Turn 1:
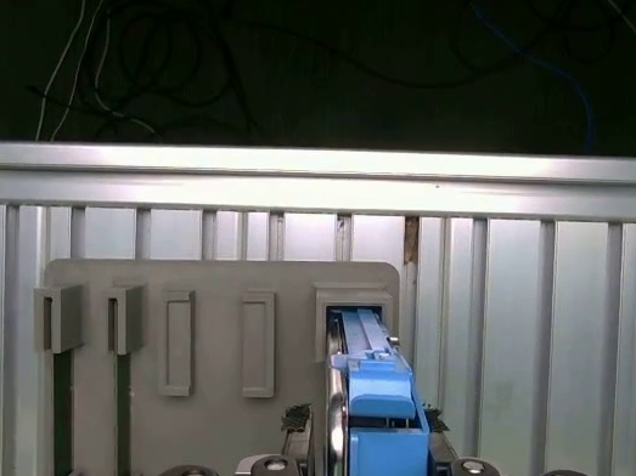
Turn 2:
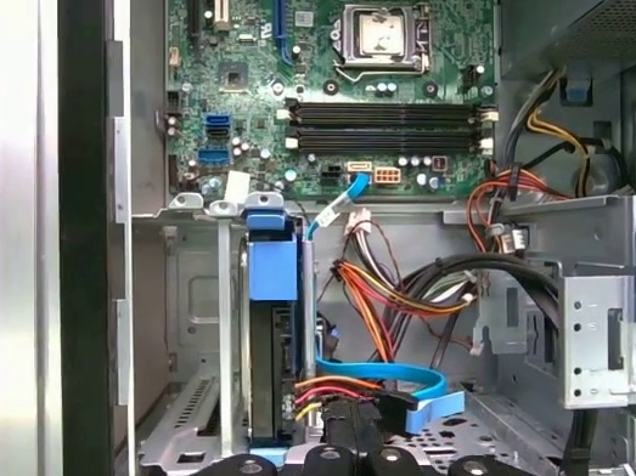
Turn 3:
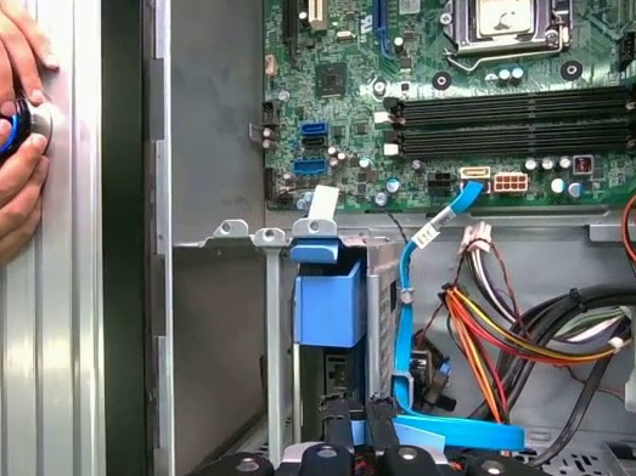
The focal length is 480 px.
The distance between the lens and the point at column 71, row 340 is 41 cm.
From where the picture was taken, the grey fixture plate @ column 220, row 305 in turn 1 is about 27 cm away.
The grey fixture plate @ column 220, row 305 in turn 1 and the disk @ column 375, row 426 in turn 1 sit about 16 cm from each other.
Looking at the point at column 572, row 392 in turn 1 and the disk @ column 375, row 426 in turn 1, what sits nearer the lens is the disk @ column 375, row 426 in turn 1.
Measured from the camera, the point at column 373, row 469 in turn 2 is 11 cm away.
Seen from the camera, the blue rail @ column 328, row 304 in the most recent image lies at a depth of 18 cm.
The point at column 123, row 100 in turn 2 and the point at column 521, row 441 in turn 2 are 27 cm apart.
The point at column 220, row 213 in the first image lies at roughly 28 cm from the camera.
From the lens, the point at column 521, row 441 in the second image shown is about 26 cm away.
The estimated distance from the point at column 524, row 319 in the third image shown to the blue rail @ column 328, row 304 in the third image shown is 14 cm.
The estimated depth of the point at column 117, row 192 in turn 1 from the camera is 28 cm.
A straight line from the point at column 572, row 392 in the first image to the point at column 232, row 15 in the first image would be 107 cm long.
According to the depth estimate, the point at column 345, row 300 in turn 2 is 37 cm from the camera.
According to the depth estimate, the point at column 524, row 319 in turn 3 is 27 cm from the camera.
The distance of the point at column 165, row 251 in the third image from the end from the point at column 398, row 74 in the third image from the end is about 93 cm.
